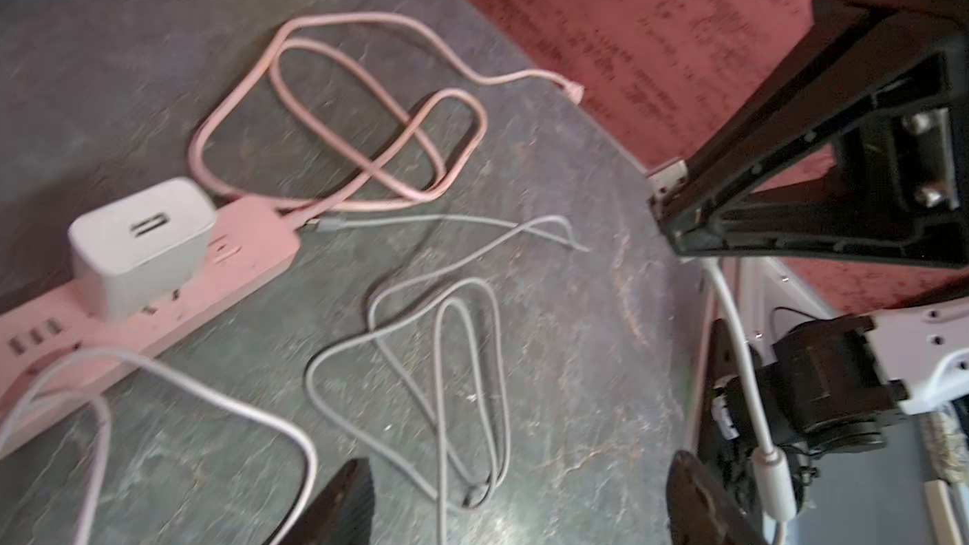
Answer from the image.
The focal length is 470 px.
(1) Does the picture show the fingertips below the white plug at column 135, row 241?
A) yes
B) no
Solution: A
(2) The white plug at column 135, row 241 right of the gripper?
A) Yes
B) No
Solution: B
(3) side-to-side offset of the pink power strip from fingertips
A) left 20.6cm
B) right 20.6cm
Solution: A
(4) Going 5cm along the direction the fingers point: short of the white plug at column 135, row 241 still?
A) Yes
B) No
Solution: A
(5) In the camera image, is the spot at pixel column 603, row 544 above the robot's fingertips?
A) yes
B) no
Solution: B
